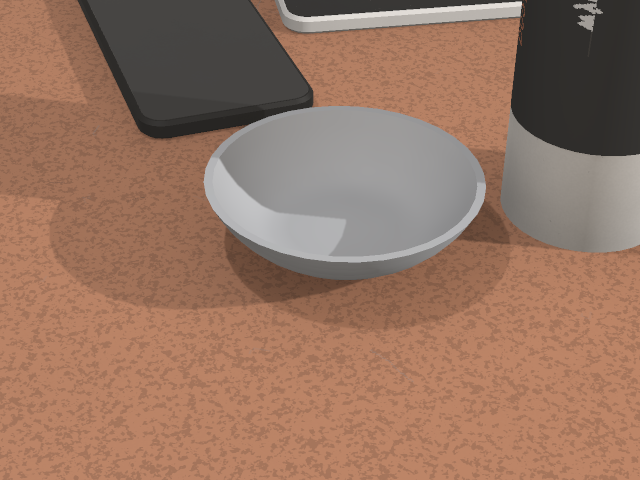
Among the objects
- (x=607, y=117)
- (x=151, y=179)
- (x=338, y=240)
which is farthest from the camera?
(x=151, y=179)

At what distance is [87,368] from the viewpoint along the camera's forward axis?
42.4cm

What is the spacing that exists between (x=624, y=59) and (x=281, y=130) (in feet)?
0.43

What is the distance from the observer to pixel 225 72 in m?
0.56

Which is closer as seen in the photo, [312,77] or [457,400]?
[457,400]

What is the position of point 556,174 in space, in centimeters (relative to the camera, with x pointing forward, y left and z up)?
(46.4, -8.0, 2.2)

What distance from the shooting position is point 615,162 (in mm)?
455

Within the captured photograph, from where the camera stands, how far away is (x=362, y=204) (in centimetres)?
49.2

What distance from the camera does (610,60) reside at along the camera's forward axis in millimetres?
433

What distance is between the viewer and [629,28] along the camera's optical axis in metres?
0.43

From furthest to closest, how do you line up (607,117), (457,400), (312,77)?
(312,77)
(607,117)
(457,400)

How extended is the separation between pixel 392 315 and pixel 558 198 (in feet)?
0.24

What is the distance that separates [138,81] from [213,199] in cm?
11.6

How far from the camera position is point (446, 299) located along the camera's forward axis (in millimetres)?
455

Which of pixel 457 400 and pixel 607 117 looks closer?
pixel 457 400

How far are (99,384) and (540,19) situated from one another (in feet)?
0.60

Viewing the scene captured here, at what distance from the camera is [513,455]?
397 mm

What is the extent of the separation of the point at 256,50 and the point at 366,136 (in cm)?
9.3

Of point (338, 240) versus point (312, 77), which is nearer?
point (338, 240)

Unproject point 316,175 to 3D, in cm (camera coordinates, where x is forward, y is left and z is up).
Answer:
(50.2, 0.1, 2.4)

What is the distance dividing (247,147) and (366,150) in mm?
45

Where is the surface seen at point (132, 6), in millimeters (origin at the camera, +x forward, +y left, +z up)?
(607, 83, 104)

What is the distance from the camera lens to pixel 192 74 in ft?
1.83
